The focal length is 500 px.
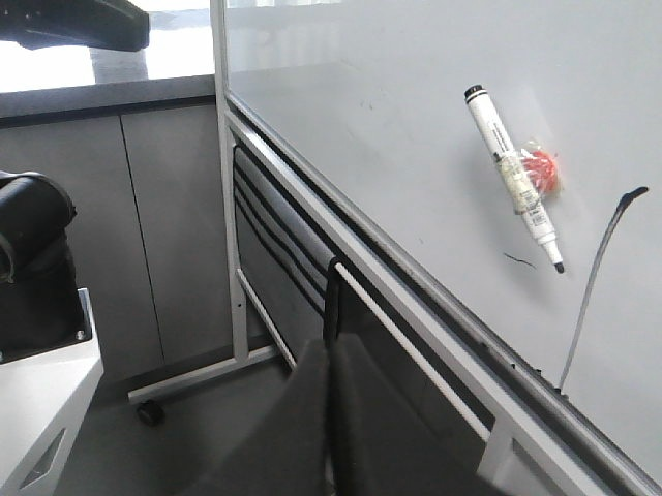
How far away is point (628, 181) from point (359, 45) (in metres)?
0.296

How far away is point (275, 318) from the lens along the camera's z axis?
95.4cm

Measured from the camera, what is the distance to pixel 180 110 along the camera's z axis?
944 mm

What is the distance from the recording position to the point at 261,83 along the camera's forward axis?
747mm

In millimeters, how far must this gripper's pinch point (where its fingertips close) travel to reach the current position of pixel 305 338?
719

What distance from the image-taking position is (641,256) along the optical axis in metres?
0.289

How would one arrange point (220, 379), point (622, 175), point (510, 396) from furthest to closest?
point (220, 379)
point (510, 396)
point (622, 175)

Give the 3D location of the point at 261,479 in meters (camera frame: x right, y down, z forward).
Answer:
(-0.009, 0.030, 0.063)

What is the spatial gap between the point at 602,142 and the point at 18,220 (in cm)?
43.6

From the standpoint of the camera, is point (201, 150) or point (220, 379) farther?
point (220, 379)

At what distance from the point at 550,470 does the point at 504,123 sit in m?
0.264

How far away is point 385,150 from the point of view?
1.619 ft

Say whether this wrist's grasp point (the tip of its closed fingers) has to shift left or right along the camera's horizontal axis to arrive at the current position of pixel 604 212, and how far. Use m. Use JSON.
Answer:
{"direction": "right", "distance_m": 0.159}

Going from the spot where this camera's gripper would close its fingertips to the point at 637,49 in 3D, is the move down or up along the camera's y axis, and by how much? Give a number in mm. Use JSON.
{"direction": "up", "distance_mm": 129}

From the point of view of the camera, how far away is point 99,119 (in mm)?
885

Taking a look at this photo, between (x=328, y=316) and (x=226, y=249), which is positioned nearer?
(x=328, y=316)

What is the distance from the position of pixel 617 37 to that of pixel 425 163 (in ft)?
0.619

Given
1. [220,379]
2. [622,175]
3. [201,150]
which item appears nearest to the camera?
[622,175]

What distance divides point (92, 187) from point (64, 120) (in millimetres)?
132

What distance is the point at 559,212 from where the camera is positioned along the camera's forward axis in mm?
333

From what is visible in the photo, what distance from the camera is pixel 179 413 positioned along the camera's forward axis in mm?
1286

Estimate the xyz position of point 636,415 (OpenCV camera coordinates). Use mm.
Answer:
(186, 110, 315)

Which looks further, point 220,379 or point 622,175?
point 220,379

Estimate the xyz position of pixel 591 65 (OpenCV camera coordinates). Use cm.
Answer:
(14.5, -9.7, 28.8)

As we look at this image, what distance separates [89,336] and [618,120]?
0.479m

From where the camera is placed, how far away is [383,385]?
8.8 centimetres

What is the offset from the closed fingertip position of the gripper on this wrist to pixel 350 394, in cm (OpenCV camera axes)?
(0.2, -0.5, -3.1)
